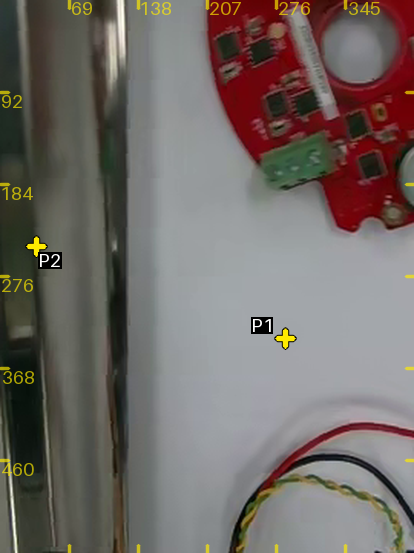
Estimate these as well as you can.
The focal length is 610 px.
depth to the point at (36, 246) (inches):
5.6
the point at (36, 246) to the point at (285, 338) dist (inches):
2.8
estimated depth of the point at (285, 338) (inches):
6.7
